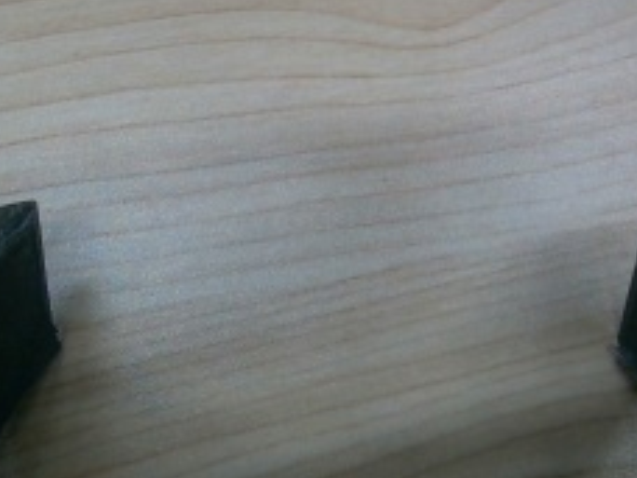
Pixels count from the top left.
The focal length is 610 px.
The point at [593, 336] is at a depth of 10.3 cm.
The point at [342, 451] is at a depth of 9.3 cm.
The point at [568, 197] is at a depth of 11.2 cm.
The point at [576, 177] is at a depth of 11.4 cm.
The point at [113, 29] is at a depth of 12.0 cm.
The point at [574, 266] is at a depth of 10.7 cm.
